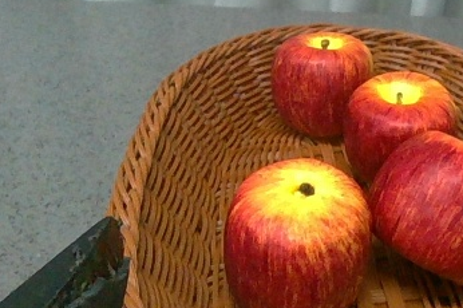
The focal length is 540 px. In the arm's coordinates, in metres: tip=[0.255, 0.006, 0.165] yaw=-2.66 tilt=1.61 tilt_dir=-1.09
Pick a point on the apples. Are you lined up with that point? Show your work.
Apples: pixel (296, 245)
Where the gripper would land if lowered vertically: below the image
Offset right in the image: about -0.004 m
Offset up in the image: about 0.086 m
Image right, in the arm's axes = (cos(yaw), sin(yaw)) = (cos(-2.66), sin(-2.66)) = (-0.886, -0.463)
Image up, in the arm's axes = (-sin(yaw), cos(yaw)) = (0.463, -0.886)
Move = offset right * image right + offset up * image up = -0.004 * (-0.886, -0.463) + 0.086 * (0.463, -0.886) = (0.043, -0.074) m
New position = tip + move = (0.255, 0.006) + (0.043, -0.074) = (0.298, -0.068) m
Distance to move = sqrt(0.043^2 + (-0.074)^2) = 0.086 m
Lined up (within 0.02 m)? 0.086 >= 0.02, so no
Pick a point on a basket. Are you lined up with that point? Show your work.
Basket: pixel (169, 130)
Where the gripper would land if lowered vertically: below the image
Offset right in the image: about -0.073 m
Offset up in the image: about 0.179 m
Image right, in the arm's axes = (cos(yaw), sin(yaw)) = (cos(-2.66), sin(-2.66)) = (-0.886, -0.463)
Image up, in the arm's axes = (-sin(yaw), cos(yaw)) = (0.463, -0.886)
Move = offset right * image right + offset up * image up = -0.073 * (-0.886, -0.463) + 0.179 * (0.463, -0.886) = (0.148, -0.125) m
New position = tip + move = (0.255, 0.006) + (0.148, -0.125) = (0.403, -0.119) m
Distance to move = sqrt(0.148^2 + (-0.125)^2) = 0.194 m
Lined up (within 0.02 m)? 0.194 >= 0.02, so no
